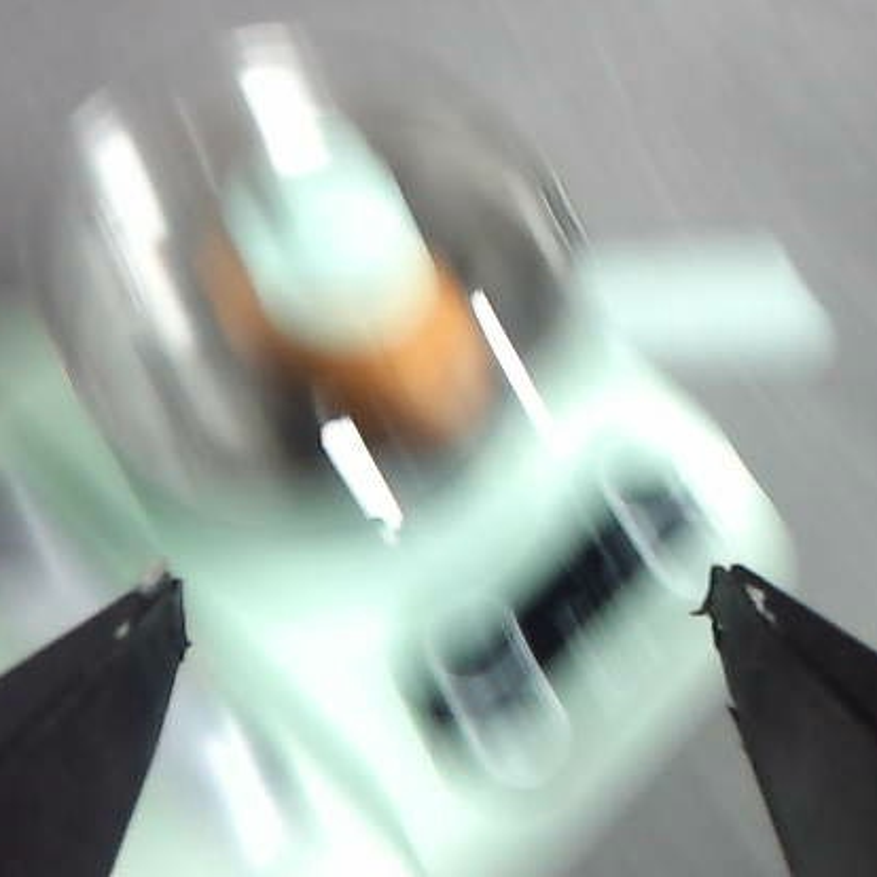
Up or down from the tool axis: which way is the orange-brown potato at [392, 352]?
Move the gripper down.
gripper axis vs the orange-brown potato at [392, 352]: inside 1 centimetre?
No.
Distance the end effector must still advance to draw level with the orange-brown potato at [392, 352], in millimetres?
Something like 159 millimetres.
